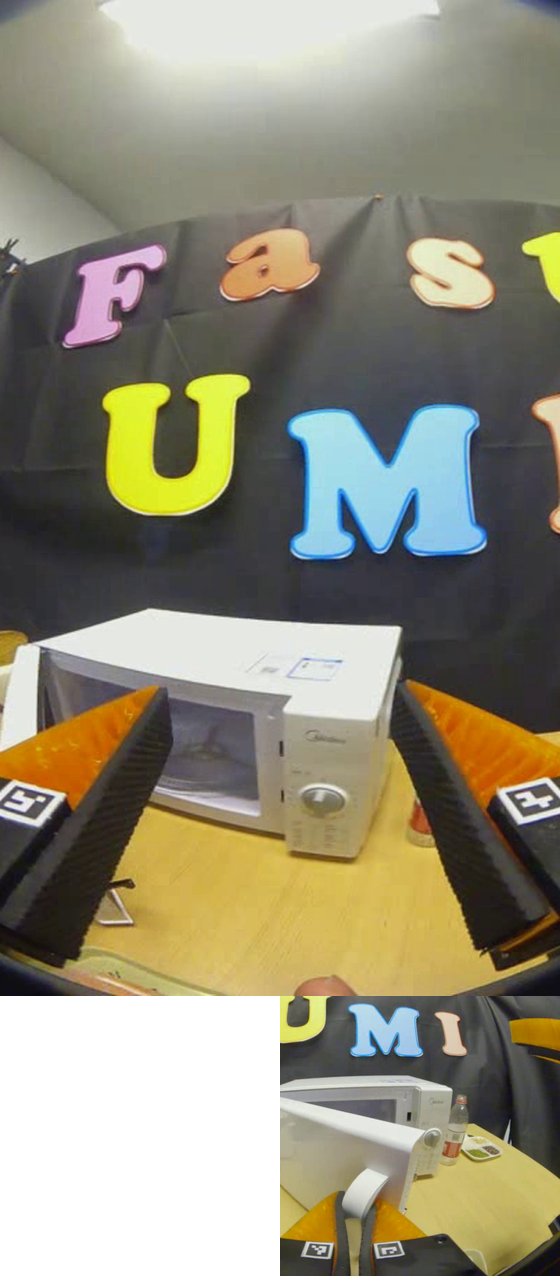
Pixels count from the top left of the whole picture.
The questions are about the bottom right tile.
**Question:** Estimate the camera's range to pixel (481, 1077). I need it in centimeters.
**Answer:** 100.1 centimeters

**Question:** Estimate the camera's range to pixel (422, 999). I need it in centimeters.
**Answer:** 70.5 centimeters

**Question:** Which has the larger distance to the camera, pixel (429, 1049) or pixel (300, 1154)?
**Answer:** Pixel (429, 1049)

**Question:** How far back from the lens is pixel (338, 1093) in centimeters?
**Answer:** 31.6 centimeters

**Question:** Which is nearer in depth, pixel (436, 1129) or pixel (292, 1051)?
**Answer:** Pixel (436, 1129)

